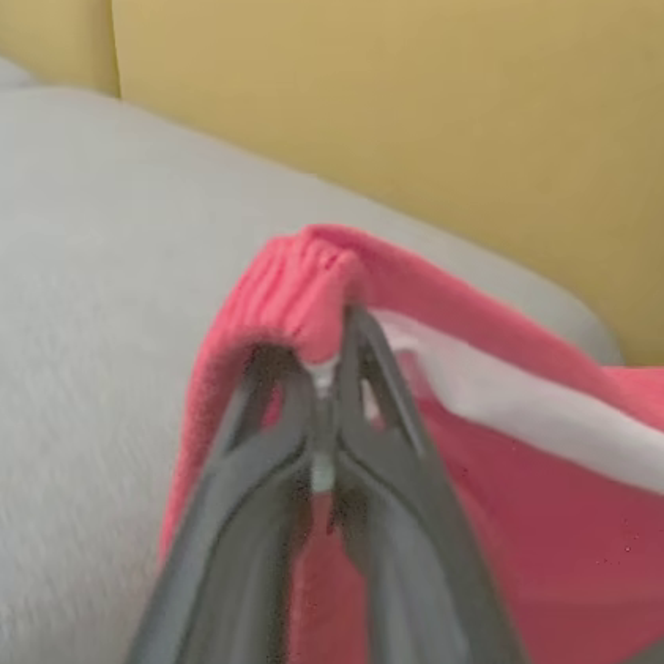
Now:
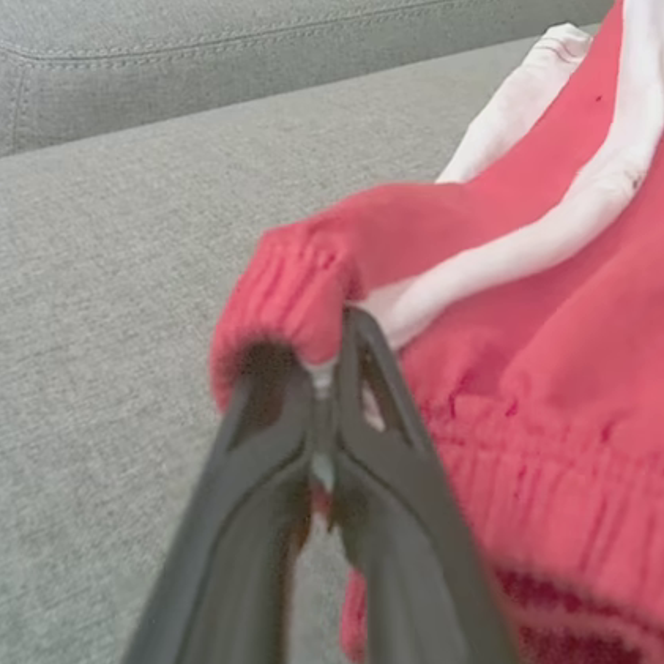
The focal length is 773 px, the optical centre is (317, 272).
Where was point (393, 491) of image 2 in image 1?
on the gripper
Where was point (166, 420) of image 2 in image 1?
out of view
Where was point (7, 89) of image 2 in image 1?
out of view
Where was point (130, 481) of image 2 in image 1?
out of view
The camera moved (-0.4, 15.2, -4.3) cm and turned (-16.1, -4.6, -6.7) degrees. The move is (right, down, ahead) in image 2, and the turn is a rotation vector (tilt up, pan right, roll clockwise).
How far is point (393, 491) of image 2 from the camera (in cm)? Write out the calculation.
Match in image 1: it moves with the camera, so can't triangulate
Depth ≈ 7.8 cm
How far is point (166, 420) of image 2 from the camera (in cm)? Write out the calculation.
Match in image 1: out of view, so can't triangulate
Depth ≈ 16.7 cm
